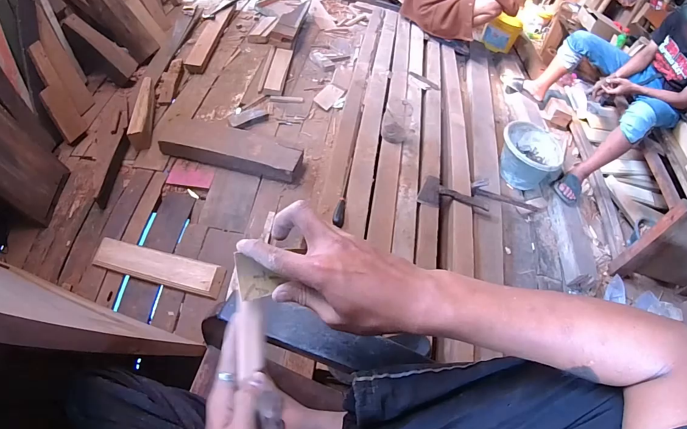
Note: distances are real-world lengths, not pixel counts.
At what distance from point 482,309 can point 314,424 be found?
0.305 metres

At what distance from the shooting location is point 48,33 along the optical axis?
1098mm

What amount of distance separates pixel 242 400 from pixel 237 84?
5.109 ft

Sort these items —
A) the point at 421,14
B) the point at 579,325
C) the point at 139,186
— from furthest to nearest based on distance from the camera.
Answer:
1. the point at 421,14
2. the point at 139,186
3. the point at 579,325

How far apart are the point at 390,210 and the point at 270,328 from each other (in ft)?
2.610

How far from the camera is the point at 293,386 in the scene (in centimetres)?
59.7

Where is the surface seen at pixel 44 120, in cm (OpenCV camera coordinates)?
(-127.8, -44.0, 118.3)

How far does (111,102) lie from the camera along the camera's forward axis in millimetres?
1432

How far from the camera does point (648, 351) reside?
0.652 feet

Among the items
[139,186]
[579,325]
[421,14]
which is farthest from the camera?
[421,14]

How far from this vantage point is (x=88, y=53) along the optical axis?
148.3 centimetres

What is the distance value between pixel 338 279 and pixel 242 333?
0.120 meters

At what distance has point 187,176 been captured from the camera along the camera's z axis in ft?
4.292

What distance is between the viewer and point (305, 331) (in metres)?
0.428

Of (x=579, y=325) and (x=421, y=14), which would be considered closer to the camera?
(x=579, y=325)

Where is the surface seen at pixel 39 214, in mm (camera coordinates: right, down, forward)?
(-1165, -42, 1080)

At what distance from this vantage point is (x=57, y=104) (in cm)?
118.1

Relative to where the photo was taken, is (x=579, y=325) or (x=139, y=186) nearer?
(x=579, y=325)

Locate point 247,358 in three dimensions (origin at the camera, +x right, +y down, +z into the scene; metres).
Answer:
(-0.093, 0.135, 0.331)

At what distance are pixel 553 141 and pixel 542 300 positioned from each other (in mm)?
1430

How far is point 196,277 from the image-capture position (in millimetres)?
1061

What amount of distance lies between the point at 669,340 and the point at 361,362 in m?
0.324
